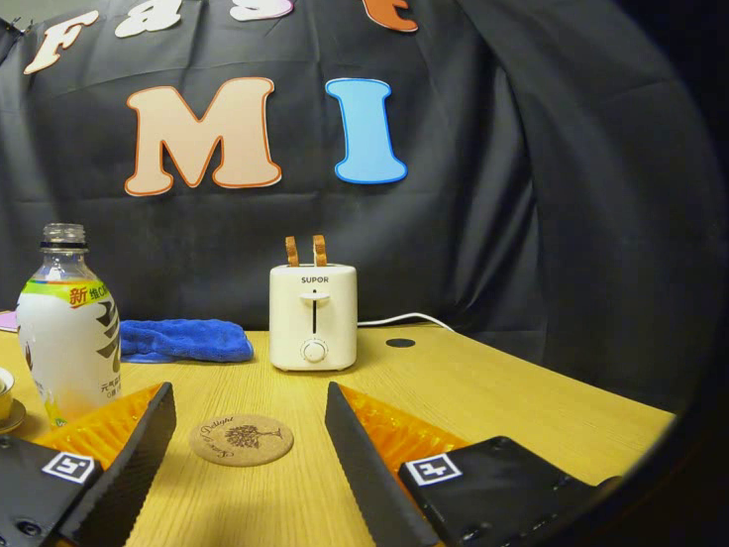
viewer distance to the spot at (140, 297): 623 mm
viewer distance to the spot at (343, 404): 132 mm
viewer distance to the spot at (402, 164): 689 mm
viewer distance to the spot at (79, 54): 507 mm
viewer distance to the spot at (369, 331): 693 mm
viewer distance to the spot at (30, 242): 535 mm
